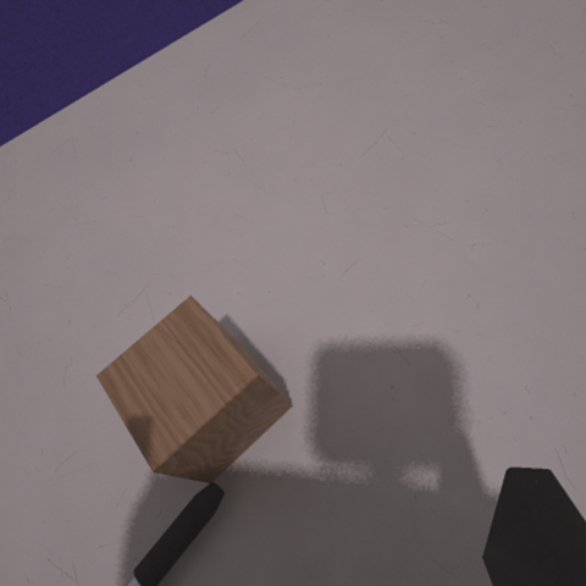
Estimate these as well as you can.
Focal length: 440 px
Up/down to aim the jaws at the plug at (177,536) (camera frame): down
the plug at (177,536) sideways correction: left 0.035 metres
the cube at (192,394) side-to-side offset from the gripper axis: left 0.027 metres
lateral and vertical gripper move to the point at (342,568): right 0.023 metres / down 0.075 metres
